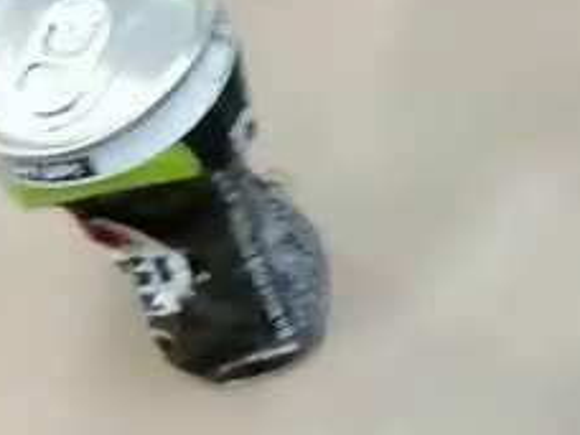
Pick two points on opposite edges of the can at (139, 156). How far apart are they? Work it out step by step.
Physical size ≈ 4.4 cm
Opposite edges: (24, 204), (250, 111)
Size in the image = √((250 − 24)² + (204 − 111)²) = 244 px
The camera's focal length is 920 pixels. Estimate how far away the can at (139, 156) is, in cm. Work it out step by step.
Depth = focal length × physical size / size in the image = 920 × 4.4 / 244 = 16.6 cm
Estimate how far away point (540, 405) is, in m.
0.248
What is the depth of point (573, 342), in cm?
25.3
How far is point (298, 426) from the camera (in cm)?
25.4
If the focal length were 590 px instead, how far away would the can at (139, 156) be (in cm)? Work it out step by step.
Depth = focal length × physical size / size in the image = 590 × 4.4 / 244 = 10.6 cm
